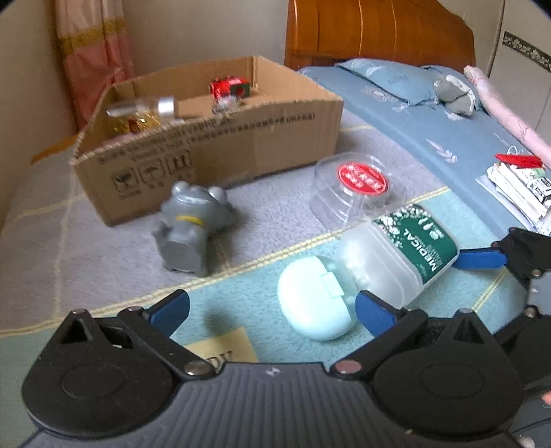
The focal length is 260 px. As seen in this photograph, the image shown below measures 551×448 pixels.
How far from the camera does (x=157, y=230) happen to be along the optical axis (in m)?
0.155

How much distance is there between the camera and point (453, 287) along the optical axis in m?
0.181

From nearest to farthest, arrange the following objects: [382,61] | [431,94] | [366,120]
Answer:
[366,120] → [431,94] → [382,61]

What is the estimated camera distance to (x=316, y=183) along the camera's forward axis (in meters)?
0.210

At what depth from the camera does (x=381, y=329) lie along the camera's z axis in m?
0.103

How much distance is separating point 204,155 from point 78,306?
16.3cm

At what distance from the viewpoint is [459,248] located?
0.163 m

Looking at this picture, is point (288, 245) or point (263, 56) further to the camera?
point (263, 56)

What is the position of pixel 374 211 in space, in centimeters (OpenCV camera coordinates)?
(7.6, -1.5, 18.0)

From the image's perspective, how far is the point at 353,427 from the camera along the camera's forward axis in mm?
40

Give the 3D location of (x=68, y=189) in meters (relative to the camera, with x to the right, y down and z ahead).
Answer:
(-0.251, -0.052, 0.238)

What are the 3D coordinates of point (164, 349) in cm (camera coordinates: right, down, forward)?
(-3.3, 3.6, 6.8)

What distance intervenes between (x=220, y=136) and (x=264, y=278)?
0.118m

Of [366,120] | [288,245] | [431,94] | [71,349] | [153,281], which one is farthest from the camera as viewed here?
[431,94]

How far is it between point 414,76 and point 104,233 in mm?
1216

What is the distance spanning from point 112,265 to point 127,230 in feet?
0.127

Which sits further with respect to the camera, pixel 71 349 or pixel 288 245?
pixel 288 245

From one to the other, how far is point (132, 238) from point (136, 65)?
1047mm

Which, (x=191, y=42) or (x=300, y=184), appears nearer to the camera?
(x=300, y=184)

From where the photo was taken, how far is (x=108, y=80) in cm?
58.5

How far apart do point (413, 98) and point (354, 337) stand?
96.6 cm

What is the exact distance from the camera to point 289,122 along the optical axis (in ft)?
0.709

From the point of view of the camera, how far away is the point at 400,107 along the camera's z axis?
73.4cm
